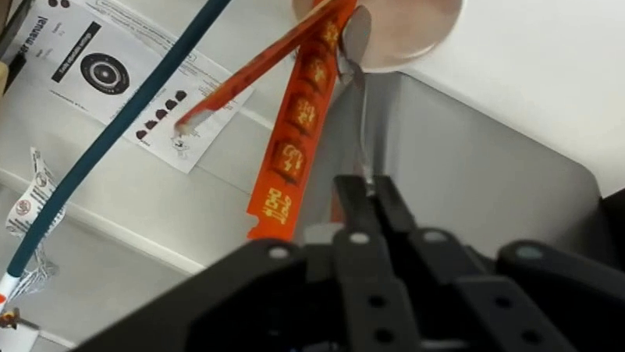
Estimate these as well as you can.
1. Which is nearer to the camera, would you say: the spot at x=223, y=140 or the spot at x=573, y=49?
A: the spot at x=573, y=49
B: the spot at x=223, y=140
A
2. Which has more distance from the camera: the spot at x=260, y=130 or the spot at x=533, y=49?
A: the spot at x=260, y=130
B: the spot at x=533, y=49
A
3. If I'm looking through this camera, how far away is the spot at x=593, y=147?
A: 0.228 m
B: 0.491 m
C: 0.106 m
B
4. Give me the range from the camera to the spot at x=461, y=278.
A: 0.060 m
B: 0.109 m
B
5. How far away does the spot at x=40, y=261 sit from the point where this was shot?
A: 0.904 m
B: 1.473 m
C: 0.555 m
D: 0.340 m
D
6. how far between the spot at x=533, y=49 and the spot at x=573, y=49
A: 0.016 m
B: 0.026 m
B
